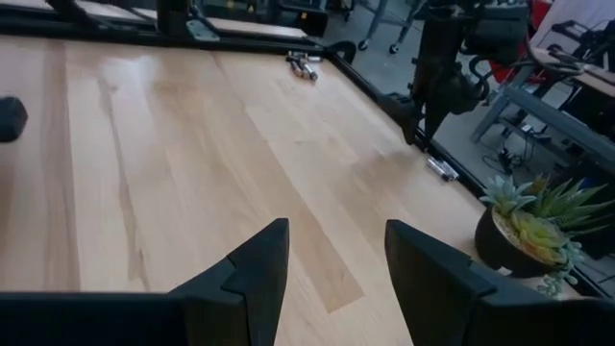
[request] Is the potted plant at (536,215) at a distance of less than 30 inches from the tips of the gripper fingers?
1. Yes
2. No
[reply] 1
